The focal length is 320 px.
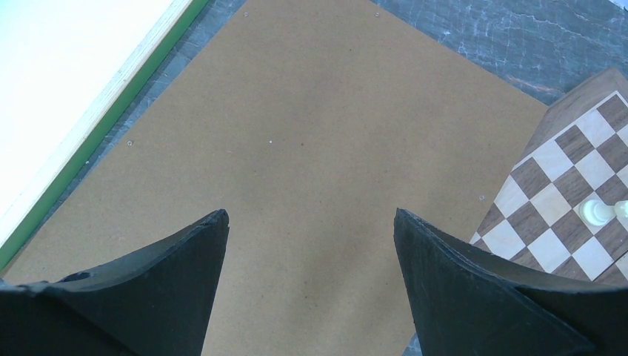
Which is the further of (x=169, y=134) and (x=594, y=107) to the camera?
(x=594, y=107)

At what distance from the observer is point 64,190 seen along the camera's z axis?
0.276 m

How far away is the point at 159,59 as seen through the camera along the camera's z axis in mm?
303

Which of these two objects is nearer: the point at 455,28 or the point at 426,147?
the point at 426,147

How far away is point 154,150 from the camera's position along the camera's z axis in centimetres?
28.6

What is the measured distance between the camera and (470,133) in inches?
11.67

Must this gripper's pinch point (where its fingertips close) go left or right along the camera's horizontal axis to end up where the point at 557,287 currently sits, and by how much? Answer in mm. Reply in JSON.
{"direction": "right", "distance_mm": 46}

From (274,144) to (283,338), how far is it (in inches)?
6.44

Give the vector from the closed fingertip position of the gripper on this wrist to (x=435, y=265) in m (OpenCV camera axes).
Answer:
(0.039, 0.009, -0.051)

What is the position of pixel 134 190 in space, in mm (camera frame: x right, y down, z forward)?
(-156, 10, 278)

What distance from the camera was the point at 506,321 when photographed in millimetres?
63

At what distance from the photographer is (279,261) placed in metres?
0.269

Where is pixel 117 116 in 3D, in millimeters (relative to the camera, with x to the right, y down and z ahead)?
(-178, -57, 290)

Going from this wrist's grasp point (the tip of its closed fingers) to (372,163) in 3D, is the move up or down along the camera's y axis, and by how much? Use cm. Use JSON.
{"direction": "up", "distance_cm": 3.1}

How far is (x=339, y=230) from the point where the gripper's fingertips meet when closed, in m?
0.131

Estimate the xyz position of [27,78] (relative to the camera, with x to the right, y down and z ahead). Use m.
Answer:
(-0.261, -0.093, 0.291)

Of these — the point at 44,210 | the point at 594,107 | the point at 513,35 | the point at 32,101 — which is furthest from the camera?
the point at 513,35

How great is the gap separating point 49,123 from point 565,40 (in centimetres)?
54.0

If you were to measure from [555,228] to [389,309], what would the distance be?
0.562 ft

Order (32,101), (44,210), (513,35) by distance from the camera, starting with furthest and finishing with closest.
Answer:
(513,35) > (32,101) > (44,210)

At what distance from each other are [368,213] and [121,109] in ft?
0.794

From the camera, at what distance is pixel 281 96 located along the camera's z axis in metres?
0.302

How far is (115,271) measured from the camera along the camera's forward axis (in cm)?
7.8

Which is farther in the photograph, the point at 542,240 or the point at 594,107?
the point at 594,107

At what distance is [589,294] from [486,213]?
27.0 cm

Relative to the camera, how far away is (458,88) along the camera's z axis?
308mm

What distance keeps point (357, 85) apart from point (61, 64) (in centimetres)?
27.9
